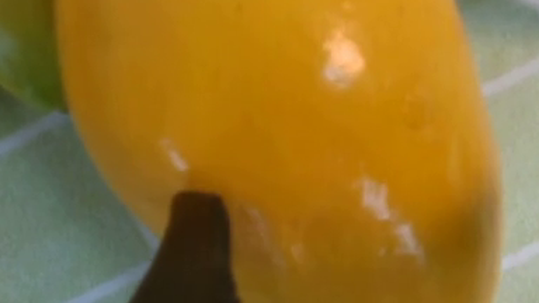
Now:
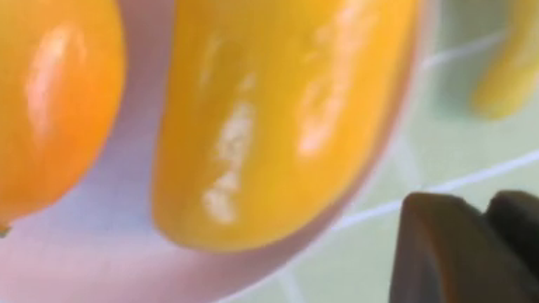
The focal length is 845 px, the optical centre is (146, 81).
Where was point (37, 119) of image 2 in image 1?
out of view
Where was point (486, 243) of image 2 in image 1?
on the gripper
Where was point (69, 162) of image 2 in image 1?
out of view
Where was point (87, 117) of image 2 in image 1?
out of view
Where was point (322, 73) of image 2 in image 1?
out of view
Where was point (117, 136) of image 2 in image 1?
out of view
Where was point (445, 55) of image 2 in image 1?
out of view
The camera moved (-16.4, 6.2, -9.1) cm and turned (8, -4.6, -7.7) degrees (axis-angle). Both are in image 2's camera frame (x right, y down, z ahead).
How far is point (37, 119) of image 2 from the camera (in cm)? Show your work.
In image 1: out of view, so can't triangulate
Estimated depth ≈ 22.0 cm
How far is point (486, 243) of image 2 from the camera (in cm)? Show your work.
In image 1: it moves with the camera, so can't triangulate
Estimated depth ≈ 9.5 cm
